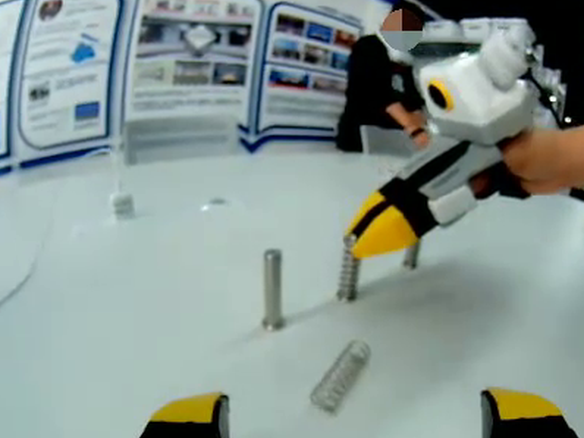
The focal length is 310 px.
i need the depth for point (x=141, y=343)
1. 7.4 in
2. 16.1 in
1.
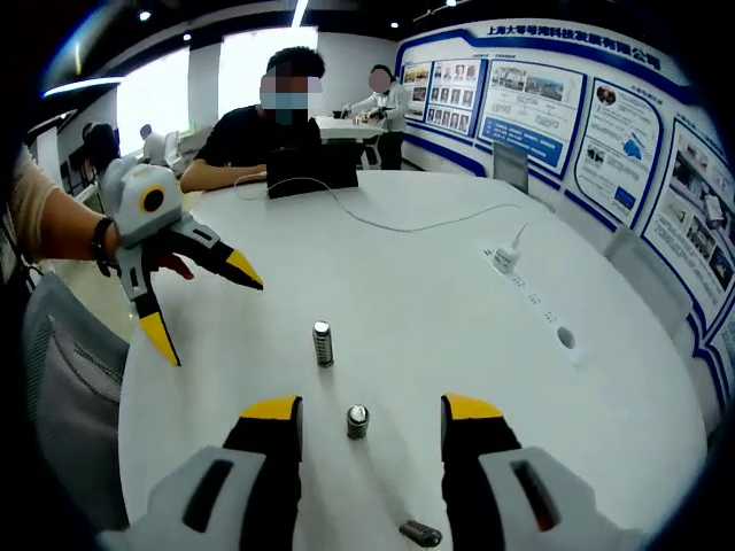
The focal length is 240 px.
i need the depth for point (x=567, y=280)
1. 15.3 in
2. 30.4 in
1.
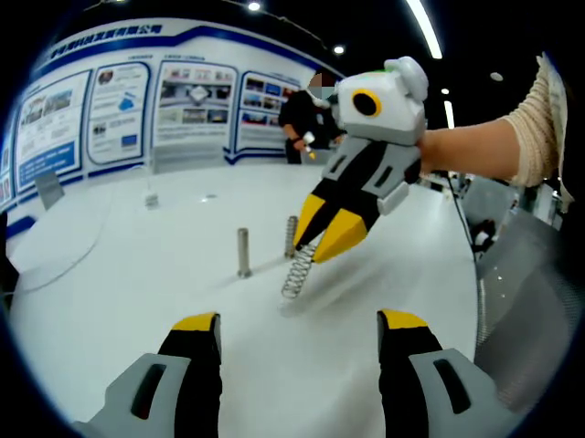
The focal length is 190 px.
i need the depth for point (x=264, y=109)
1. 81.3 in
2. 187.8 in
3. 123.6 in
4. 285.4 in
1.
